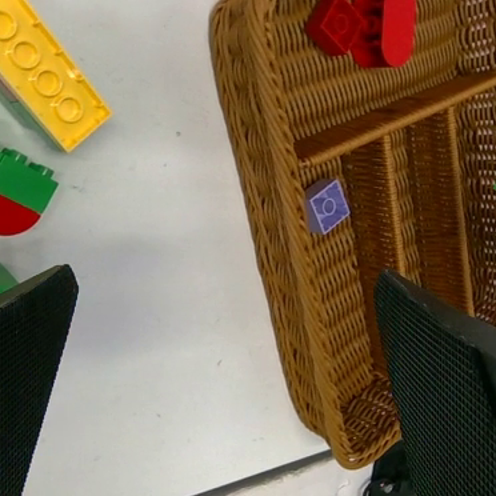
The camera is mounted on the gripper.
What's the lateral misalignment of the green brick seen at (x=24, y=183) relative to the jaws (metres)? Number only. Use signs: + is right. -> -0.109
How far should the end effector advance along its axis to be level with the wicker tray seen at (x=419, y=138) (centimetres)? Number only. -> 27.2
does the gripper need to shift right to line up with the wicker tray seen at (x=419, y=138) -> Yes
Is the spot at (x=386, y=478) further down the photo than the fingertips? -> Yes
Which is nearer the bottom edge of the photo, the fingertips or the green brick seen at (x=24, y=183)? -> The fingertips
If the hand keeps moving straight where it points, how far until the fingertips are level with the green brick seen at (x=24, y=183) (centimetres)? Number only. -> 10.0
